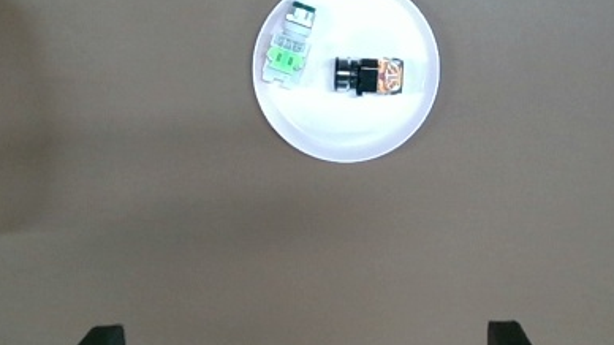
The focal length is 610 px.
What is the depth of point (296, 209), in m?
0.64
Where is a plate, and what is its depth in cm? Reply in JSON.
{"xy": [366, 21], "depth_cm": 61.6}
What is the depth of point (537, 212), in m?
0.64
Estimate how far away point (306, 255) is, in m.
0.65
